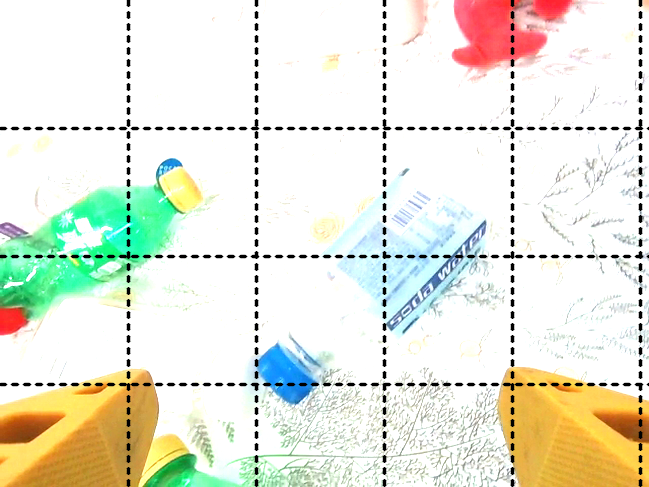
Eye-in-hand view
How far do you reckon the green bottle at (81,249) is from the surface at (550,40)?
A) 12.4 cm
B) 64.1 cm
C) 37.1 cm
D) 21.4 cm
C)
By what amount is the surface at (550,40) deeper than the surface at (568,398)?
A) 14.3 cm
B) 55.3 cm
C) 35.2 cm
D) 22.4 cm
D)
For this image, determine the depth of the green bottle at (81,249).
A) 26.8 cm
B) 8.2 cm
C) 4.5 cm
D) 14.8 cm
A)
